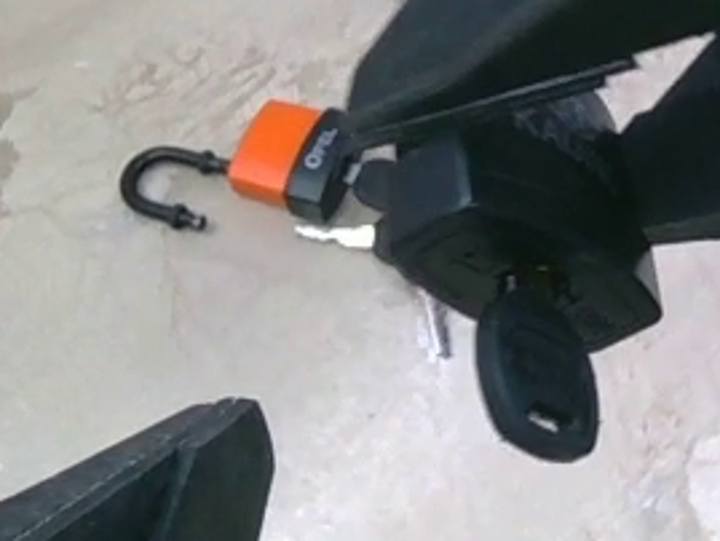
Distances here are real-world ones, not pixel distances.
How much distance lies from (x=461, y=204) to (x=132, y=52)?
1.233 ft

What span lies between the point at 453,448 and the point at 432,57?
0.263 meters

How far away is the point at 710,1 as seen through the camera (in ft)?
0.470

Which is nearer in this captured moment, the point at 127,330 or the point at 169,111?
the point at 127,330

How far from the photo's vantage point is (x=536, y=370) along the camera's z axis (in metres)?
0.185

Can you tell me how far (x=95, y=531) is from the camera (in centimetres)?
11.0

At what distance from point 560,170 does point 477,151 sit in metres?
0.018

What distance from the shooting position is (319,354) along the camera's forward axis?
0.451 meters

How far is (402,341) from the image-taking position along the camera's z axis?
45.1cm

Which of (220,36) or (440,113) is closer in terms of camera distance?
(440,113)

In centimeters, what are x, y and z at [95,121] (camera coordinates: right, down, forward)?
(-10.5, -6.1, 51.2)

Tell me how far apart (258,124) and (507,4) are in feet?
1.038

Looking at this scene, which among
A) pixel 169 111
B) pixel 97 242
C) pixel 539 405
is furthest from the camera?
pixel 169 111

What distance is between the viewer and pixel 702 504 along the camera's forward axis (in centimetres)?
40.9

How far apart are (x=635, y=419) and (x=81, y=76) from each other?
0.902ft

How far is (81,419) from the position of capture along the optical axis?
0.444 metres

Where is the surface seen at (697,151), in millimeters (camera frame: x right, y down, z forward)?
(66, -23, 218)

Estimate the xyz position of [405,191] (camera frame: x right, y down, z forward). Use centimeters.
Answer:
(0.8, -1.3, 19.2)

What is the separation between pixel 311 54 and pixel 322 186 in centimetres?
8.9

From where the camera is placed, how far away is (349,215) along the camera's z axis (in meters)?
0.481

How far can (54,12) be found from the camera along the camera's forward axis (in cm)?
54.5

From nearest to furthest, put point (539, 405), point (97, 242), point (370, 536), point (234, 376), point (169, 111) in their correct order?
point (539, 405) → point (370, 536) → point (234, 376) → point (97, 242) → point (169, 111)
